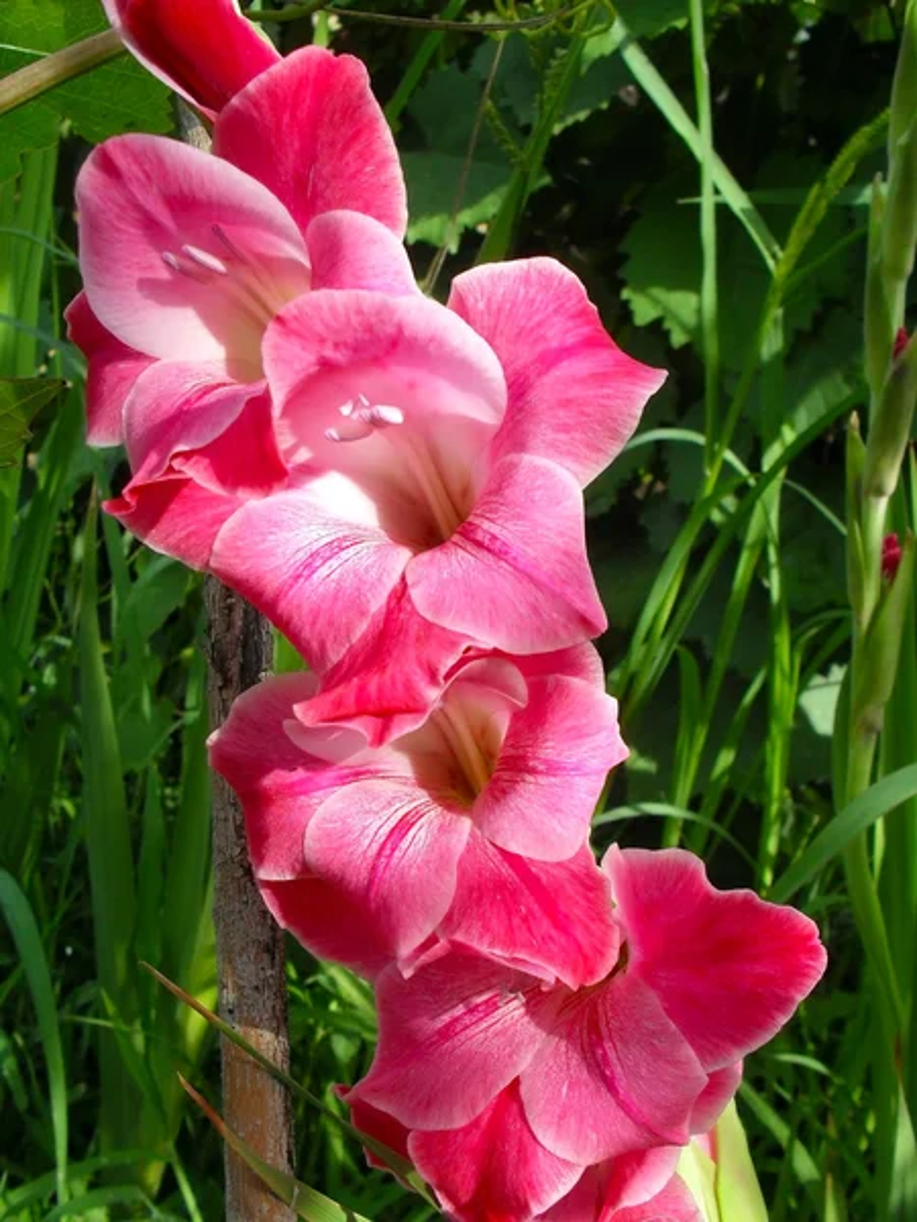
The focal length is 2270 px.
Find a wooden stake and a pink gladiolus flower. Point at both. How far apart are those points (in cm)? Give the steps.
Wooden stake: pixel (249, 937), depth ≈ 56.1 cm
Pink gladiolus flower: pixel (223, 284), depth ≈ 49.1 cm
Gap across the image ≈ 15.2 cm
Depth gap = 56.1 − 49.1 = 7.0 cm
Distance = √(gap across the image² + depth gap²) = √(15.2² + 7.0²) = 16.7 cm
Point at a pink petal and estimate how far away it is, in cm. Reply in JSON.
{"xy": [375, 371], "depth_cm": 47.4}
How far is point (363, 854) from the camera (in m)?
0.487
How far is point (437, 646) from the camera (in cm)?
46.1
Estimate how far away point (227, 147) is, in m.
0.477
